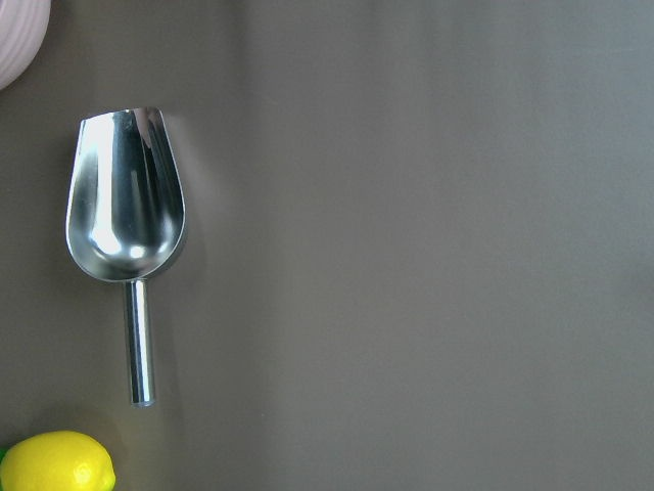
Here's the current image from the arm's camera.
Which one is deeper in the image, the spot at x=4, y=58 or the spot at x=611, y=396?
the spot at x=611, y=396
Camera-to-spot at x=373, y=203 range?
39.0cm
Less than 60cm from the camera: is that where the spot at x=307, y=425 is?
yes
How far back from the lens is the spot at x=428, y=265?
38.8cm
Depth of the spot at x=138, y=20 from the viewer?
40.0cm
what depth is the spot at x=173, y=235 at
36.9cm
